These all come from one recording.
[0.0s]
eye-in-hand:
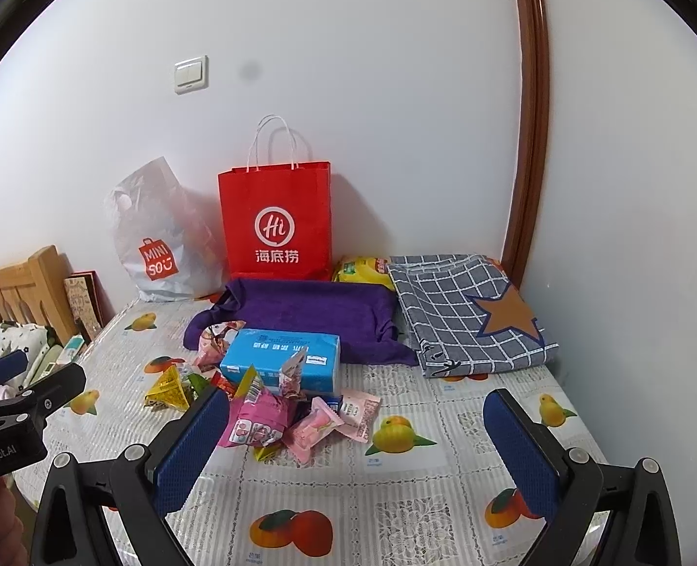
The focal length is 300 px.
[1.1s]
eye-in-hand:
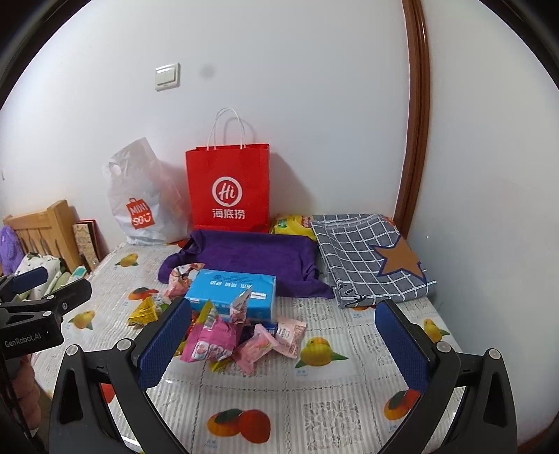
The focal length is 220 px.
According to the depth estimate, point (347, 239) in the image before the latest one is 723 mm from the camera.
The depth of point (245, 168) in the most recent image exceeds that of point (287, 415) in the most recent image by 329 mm.
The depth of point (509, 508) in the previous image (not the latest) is 221 mm.
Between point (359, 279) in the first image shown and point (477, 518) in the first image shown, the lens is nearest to point (477, 518) in the first image shown.
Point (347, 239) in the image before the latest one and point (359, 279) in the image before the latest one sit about 126 mm from each other.
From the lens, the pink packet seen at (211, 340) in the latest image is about 257 mm away.
